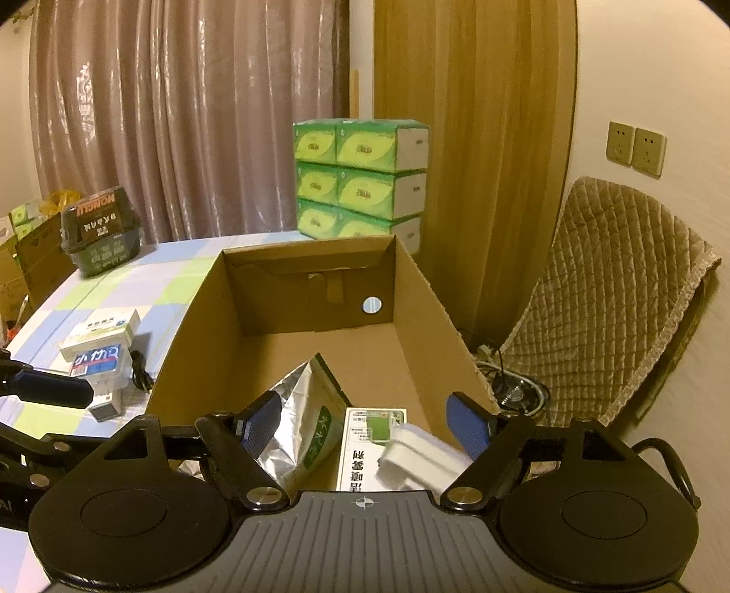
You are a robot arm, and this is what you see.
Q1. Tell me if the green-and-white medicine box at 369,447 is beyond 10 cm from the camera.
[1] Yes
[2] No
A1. [1] Yes

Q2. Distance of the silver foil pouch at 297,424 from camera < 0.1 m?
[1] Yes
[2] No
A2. [2] No

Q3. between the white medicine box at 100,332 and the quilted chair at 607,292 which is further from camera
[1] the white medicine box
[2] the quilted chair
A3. [2] the quilted chair

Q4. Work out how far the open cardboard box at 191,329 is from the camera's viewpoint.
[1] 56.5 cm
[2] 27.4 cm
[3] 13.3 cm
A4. [2] 27.4 cm

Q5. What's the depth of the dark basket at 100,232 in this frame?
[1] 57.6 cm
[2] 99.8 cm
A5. [1] 57.6 cm

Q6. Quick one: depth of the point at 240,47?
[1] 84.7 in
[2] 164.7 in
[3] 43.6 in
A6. [3] 43.6 in

